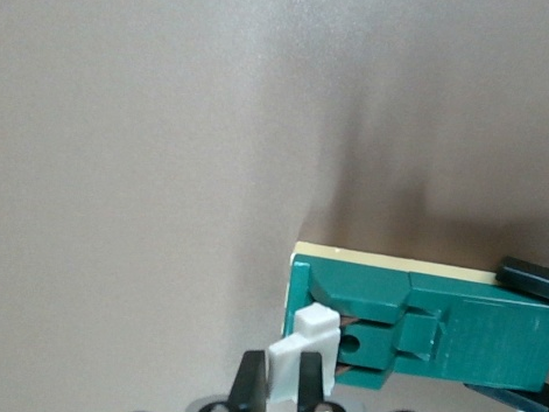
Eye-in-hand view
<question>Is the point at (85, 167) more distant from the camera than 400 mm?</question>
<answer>No.</answer>
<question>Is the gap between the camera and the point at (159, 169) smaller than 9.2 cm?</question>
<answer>No.</answer>
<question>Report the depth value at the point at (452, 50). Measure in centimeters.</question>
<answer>18.4 cm.</answer>
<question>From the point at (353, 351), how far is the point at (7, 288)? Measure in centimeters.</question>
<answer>19.4 cm.</answer>
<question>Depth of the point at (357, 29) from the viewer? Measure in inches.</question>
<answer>7.4 in.</answer>
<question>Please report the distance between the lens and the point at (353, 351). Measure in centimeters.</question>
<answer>17.9 cm.</answer>
